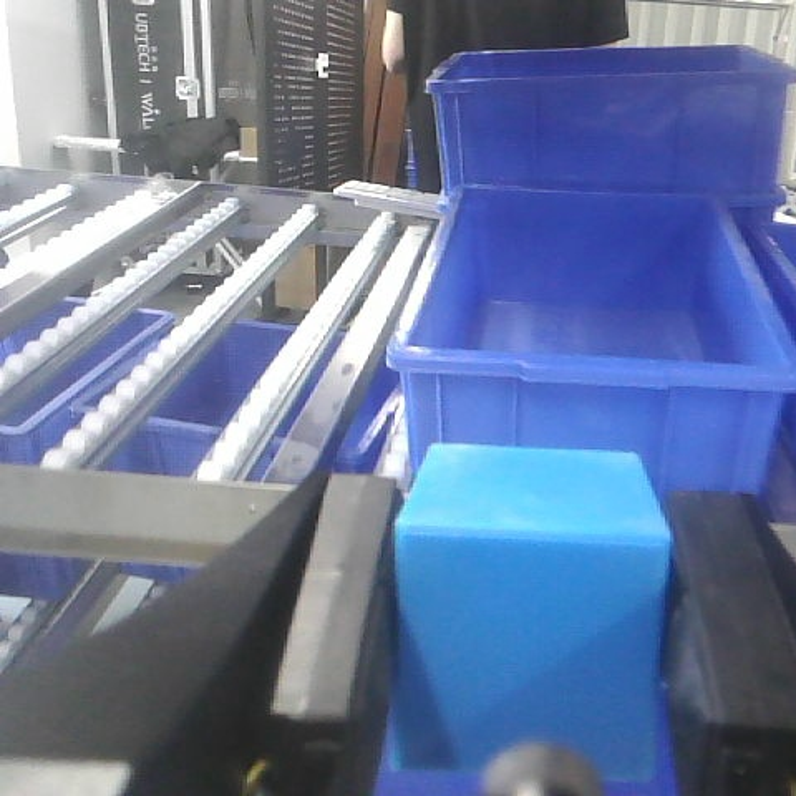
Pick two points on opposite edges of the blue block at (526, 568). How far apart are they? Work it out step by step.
Real size ≈ 3.9 cm
Edges: (526, 448), (526, 740)
Size in the image = 740 - 448 = 292 px
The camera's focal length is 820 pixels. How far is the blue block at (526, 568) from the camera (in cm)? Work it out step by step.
Distance = focal length · real size / size in the image = 820 · 3.9 / 292 = 11.0 cm
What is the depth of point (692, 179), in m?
1.121
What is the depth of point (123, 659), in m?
0.072
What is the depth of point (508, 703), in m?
0.108
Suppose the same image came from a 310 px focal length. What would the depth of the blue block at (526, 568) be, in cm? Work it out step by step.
Distance = focal length · real size / size in the image = 310 · 3.9 / 292 = 4.1 cm
